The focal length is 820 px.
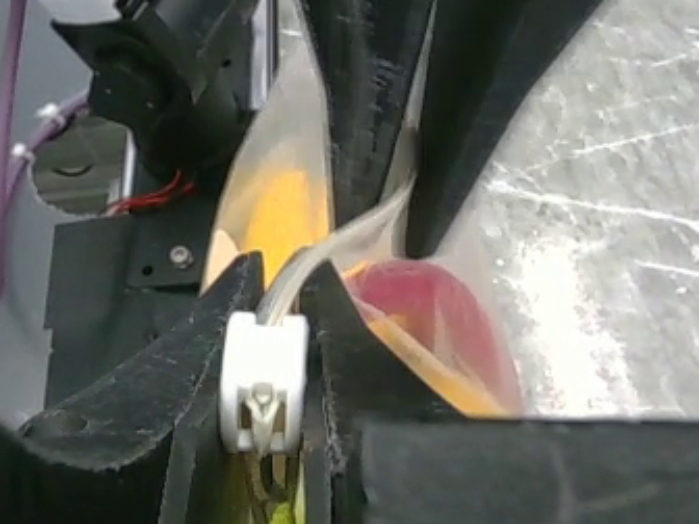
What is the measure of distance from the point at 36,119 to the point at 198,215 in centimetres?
14.2

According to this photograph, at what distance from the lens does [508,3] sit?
4.43 inches

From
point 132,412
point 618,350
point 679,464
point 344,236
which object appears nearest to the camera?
point 679,464

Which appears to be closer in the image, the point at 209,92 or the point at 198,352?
the point at 198,352

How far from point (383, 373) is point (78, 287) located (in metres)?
0.392

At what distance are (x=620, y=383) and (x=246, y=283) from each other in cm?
32.0

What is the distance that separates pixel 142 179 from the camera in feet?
1.562

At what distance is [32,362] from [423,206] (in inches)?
13.75

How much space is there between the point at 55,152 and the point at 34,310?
4.11 inches

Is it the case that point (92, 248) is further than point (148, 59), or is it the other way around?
point (92, 248)

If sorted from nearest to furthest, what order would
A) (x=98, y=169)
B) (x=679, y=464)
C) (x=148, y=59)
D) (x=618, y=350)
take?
1. (x=679, y=464)
2. (x=148, y=59)
3. (x=618, y=350)
4. (x=98, y=169)

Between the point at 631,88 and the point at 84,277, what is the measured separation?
333 millimetres

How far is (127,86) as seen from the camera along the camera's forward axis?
37.5 cm

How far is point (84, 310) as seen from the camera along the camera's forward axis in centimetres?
44.6

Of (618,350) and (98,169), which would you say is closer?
(618,350)

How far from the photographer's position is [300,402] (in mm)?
83

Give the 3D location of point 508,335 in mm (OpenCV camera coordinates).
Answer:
(79, 36, 421)

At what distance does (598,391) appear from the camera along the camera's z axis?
0.405 m

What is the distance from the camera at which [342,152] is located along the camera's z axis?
139mm

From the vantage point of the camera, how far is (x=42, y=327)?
1.459 ft

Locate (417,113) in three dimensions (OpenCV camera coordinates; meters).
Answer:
(0.011, -0.025, 0.134)

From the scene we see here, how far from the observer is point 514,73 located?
0.398 feet

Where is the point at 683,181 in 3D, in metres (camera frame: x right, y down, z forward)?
(0.180, -0.044, 0.447)
